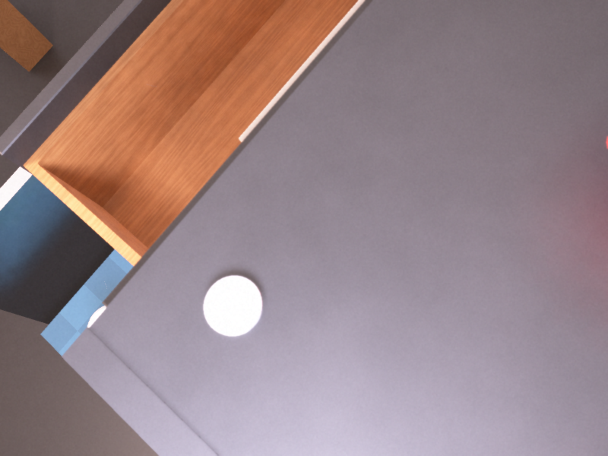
**Question:** Give me the range from the camera to the surface at 517,102.
**Answer:** The depth of the surface at 517,102 is 29 cm.

**Question:** Find the depth of the coin seen at 233,305.
**Answer:** The distance from the camera to the coin seen at 233,305 is 29 cm.

**Question:** Could you estimate how far the surface at 344,258 is from the camera?
**Answer:** The distance between the lens and the surface at 344,258 is 29 cm.

